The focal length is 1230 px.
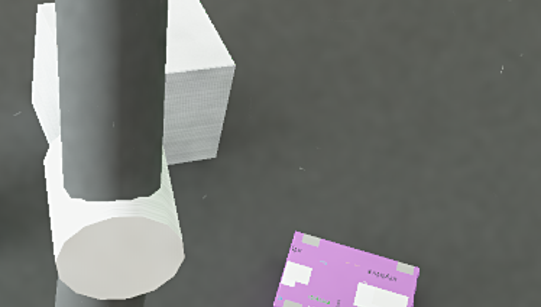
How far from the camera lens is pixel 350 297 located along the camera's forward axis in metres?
0.83

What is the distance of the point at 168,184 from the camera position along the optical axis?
622mm

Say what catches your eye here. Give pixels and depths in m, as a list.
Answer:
- box [344, 299]: 0.832 m

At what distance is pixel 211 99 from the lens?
899 millimetres

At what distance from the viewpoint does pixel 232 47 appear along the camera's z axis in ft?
3.44

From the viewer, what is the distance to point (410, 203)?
95.1 centimetres

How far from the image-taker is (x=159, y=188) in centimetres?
60.7

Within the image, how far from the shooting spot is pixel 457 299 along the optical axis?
88.8 cm

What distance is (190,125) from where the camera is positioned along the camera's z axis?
0.91 m
